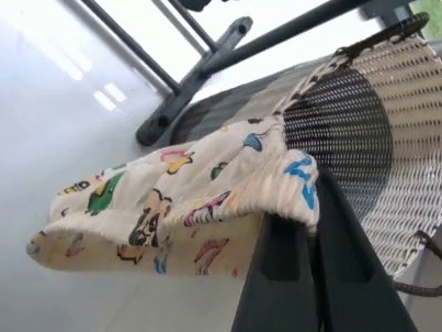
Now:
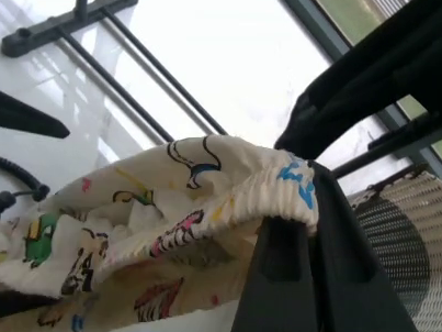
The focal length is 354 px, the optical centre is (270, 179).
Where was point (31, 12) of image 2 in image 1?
out of view
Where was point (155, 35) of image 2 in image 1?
out of view
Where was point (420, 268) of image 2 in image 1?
[381, 156]
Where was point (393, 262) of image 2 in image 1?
[350, 146]
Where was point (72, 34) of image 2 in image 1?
out of view
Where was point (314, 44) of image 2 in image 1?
out of view
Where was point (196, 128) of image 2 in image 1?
out of view
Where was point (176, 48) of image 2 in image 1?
out of view
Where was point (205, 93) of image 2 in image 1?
out of view
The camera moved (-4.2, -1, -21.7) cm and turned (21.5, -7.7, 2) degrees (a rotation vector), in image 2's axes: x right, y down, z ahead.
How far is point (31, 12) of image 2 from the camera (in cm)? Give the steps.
In image 1: out of view, so can't triangulate
Estimated depth ≈ 93.3 cm
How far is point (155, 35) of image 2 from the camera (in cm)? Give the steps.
In image 1: out of view, so can't triangulate
Estimated depth ≈ 112.1 cm
